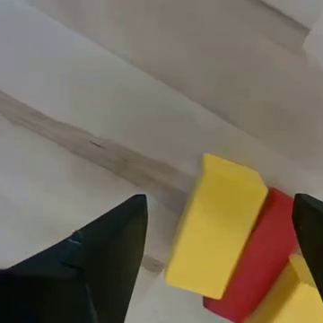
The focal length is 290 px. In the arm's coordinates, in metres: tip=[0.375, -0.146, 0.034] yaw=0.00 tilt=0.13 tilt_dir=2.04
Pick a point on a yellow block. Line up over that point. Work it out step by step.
Yellow block: at (214, 224)
Spot straight below the gripper: (227, 194)
Error right in the picture ≈ -0.005 m
Error up in the picture ≈ -0.014 m
Picture right, in the arm's axes = (cos(yaw), sin(yaw)) = (cos(0.00), sin(0.00)) = (1.000, 0.000)
Picture up, in the arm's axes = (-sin(yaw), cos(yaw)) = (0.000, 1.000)
Move = error right × picture right + error up × picture up = -0.005 × (1.000, 0.000) + (-0.014) × (0.000, 1.000) = (-0.005, -0.014) m
Goal = tip + move = (0.375, -0.146) + (-0.005, -0.014) = (0.370, -0.160) m
Length of the move = √((-0.005)² + (-0.014)²) = 0.015 m
Lined up already (within 0.02 m)? 0.015 < 0.02, so yes
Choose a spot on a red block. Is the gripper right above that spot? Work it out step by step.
Red block: at (259, 256)
Spot straight below the gripper: (227, 194)
Error right in the picture ≈ 0.018 m
Error up in the picture ≈ -0.040 m
Picture right, in the arm's axes = (cos(yaw), sin(yaw)) = (cos(0.00), sin(0.00)) = (1.000, 0.000)
Picture up, in the arm's axes = (-sin(yaw), cos(yaw)) = (0.000, 1.000)
Move = error right × picture right + error up × picture up = 0.018 × (1.000, 0.000) + (-0.040) × (0.000, 1.000) = (0.018, -0.040) m
Goal = tip + move = (0.375, -0.146) + (0.018, -0.040) = (0.393, -0.186) m
Length of the move = √(0.018² + (-0.040)²) = 0.044 m
Lined up (within 0.02 m)? 0.044 ≥ 0.02, so no
